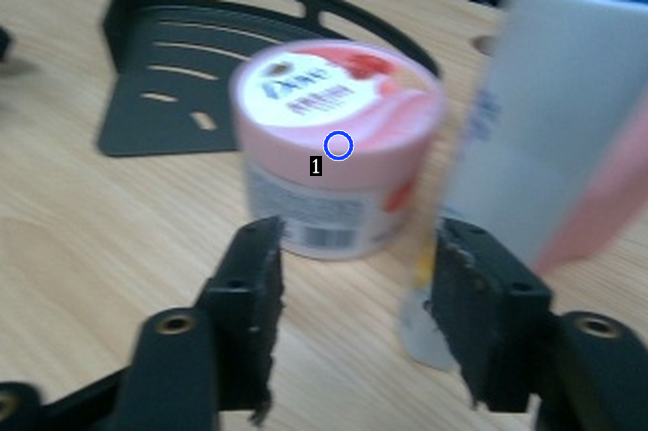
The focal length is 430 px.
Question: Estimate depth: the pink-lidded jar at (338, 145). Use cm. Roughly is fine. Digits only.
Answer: 17

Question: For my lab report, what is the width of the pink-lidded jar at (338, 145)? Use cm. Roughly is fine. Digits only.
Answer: 8

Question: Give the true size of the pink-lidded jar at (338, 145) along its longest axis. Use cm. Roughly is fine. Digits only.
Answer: 11

